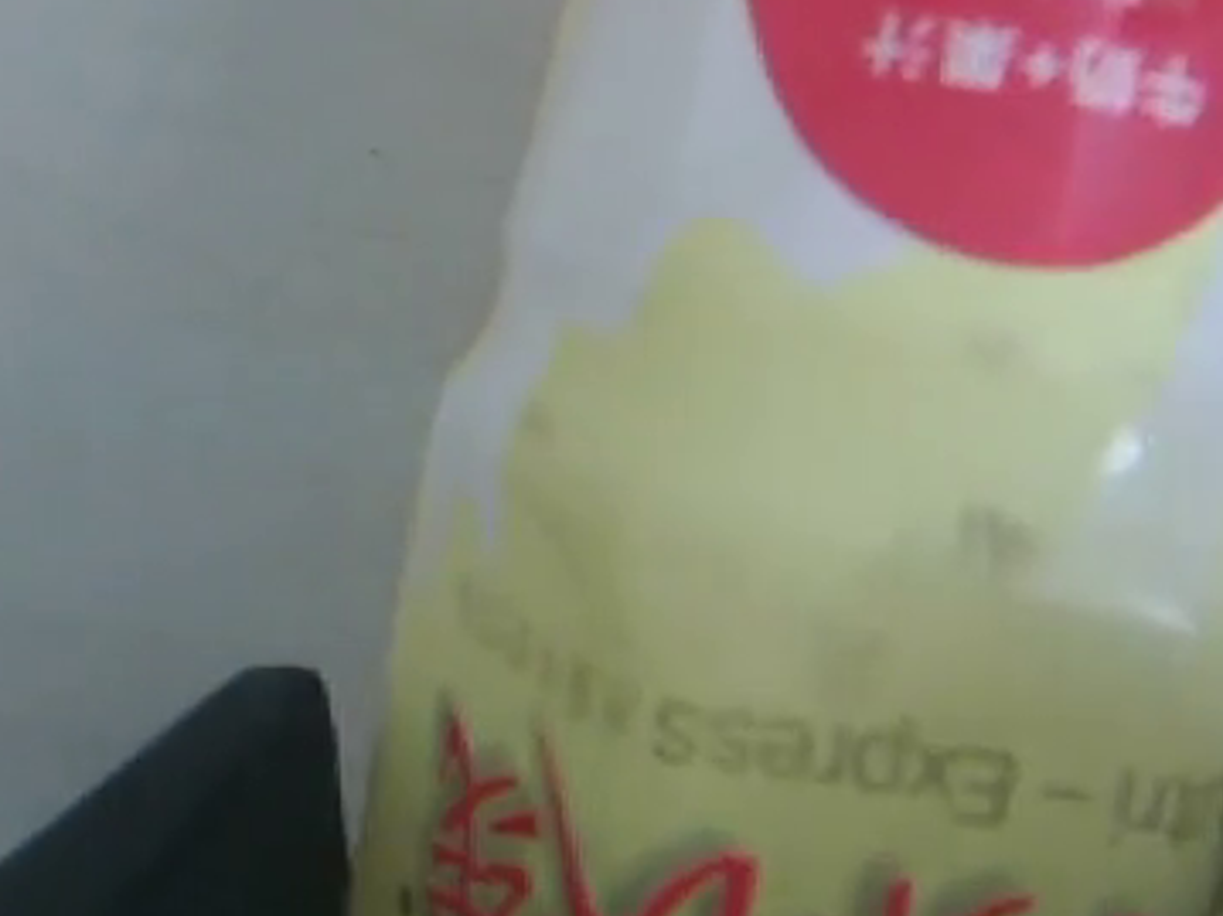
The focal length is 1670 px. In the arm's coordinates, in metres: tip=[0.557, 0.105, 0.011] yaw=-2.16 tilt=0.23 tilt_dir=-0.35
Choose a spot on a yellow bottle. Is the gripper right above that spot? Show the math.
Yellow bottle: at (931, 515)
Where the gripper would land: (809, 789)
Gap right in the picture ≈ 0.007 m
Gap up in the picture ≈ 0.027 m
Picture right, in the arm's axes = (cos(yaw), sin(yaw)) = (cos(-2.16), sin(-2.16)) = (-0.556, -0.831)
Picture up, in the arm's axes = (-sin(yaw), cos(yaw)) = (0.831, -0.556)
Move = gap right × picture right + gap up × picture up = 0.007 × (-0.556, -0.831) + 0.027 × (0.831, -0.556) = (0.019, -0.021) m
Goal = tip + move = (0.557, 0.105) + (0.019, -0.021) = (0.576, 0.084) m
Length of the move = √(0.019² + (-0.021)²) = 0.028 m
Lined up (within 0.02 m)? 0.028 ≥ 0.02, so no
